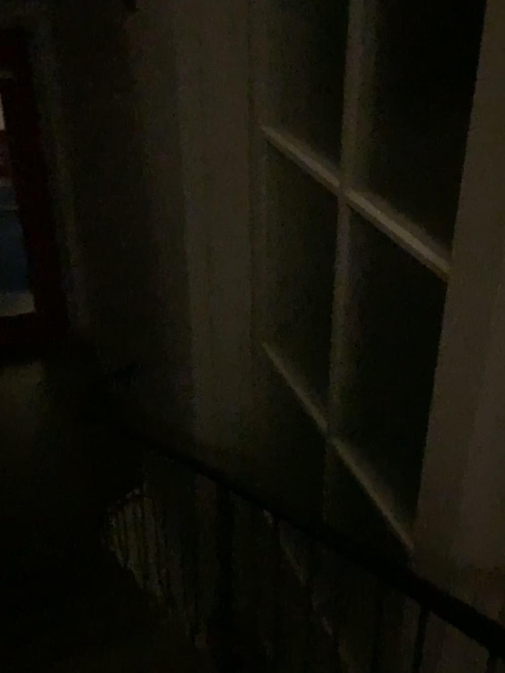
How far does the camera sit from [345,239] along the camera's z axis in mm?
2289

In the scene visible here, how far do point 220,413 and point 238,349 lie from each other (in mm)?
365

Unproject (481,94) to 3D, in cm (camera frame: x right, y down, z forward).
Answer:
(37, -39, 129)

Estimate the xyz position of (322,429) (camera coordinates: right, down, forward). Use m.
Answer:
(0.24, 0.31, 2.73)

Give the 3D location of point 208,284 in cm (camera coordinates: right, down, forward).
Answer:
(-17, -20, 315)

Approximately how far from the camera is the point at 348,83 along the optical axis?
6.82 feet

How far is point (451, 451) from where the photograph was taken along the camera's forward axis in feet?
5.12

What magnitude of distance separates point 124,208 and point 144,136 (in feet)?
2.71

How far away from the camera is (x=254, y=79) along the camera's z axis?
2.74 m

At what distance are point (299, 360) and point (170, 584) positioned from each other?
104 centimetres

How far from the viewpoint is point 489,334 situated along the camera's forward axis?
56.9 inches

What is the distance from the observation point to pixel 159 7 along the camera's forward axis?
104 inches

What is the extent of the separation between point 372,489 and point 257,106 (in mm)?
1355

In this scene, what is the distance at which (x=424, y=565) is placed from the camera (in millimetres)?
1833

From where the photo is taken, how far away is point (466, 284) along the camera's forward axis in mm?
1439

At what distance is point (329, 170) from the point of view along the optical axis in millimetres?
2407
